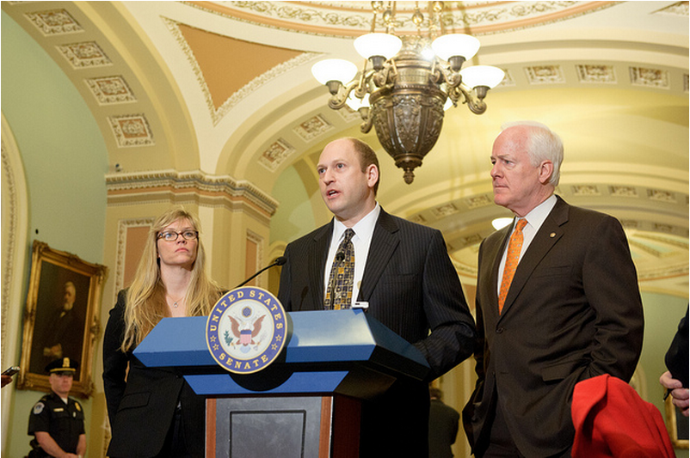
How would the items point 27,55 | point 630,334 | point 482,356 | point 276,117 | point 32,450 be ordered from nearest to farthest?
point 630,334 < point 482,356 < point 32,450 < point 27,55 < point 276,117

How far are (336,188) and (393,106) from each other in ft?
10.8

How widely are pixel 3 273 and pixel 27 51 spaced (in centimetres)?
215

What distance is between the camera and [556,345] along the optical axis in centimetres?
244

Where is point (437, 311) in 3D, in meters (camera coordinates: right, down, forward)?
(0.29, 0.26, 2.48)

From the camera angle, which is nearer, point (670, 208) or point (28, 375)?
point (28, 375)

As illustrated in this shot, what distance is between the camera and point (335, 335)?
182 centimetres

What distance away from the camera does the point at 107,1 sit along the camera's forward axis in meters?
7.31

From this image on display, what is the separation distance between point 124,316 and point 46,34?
17.5 ft

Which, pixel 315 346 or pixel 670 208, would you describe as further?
pixel 670 208

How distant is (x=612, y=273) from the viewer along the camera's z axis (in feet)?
8.00

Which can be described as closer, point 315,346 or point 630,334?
point 315,346

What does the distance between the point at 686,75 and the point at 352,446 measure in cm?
719

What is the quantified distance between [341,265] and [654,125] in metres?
8.96

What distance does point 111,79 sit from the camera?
806 centimetres

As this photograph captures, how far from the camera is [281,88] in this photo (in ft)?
28.1

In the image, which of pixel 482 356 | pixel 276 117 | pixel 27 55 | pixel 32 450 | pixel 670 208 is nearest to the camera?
pixel 482 356

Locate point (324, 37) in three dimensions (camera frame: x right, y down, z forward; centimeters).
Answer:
(-21, -202, 835)

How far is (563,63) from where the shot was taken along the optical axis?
26.9ft

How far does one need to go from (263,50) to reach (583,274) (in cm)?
648

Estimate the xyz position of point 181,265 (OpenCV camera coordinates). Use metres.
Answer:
(-0.64, 0.15, 3.14)

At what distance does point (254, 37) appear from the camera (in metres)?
8.28

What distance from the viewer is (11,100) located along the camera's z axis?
7.11m
